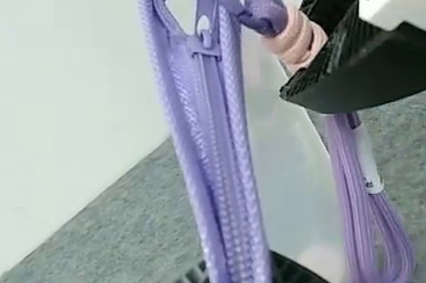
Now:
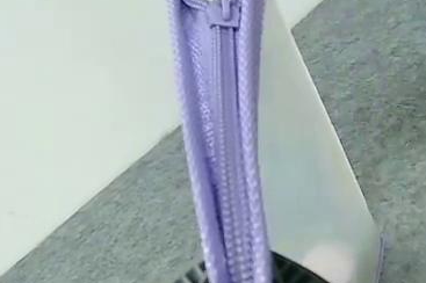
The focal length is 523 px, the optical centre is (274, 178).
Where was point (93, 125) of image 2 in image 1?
[101, 122]
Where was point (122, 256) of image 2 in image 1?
[129, 253]
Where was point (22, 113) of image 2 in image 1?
[31, 109]
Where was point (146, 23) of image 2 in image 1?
hidden
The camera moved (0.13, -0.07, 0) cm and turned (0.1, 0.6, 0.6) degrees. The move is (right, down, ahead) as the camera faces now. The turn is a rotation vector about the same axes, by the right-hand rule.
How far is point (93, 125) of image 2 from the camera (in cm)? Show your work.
Same point in image 1: (101, 122)
Lens distortion: small
Without the rotation = (101, 122) rotated by (-0.1, -0.6, -0.6) degrees = (94, 125)
Shift in x = 94 − 93 = 1 px, too small to triangulate
Estimated depth ≈ 51.5 cm
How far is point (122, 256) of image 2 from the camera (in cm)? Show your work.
Same point in image 1: (129, 253)
Lens distortion: small
Without the rotation = (129, 253) rotated by (-0.1, -0.6, -0.6) degrees = (124, 256)
Shift in x = 124 − 122 = 2 px, too small to triangulate
Estimated depth ≈ 44.2 cm
